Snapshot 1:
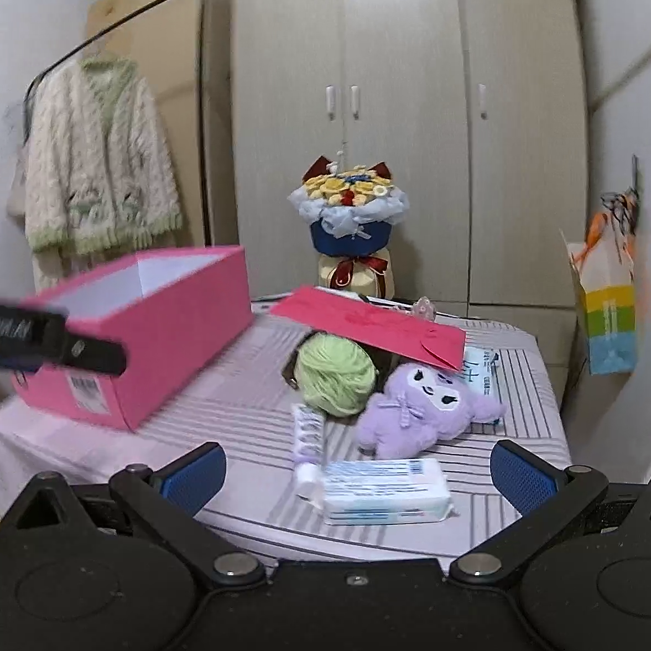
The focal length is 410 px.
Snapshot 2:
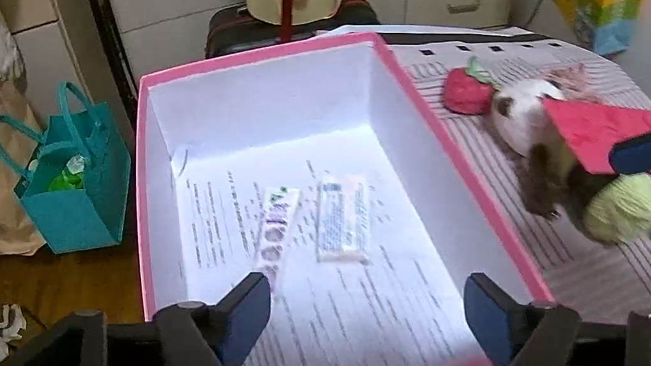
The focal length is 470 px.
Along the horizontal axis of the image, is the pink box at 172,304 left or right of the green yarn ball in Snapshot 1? Left
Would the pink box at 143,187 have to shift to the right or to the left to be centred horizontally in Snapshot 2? Right
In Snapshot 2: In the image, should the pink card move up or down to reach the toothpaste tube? Down
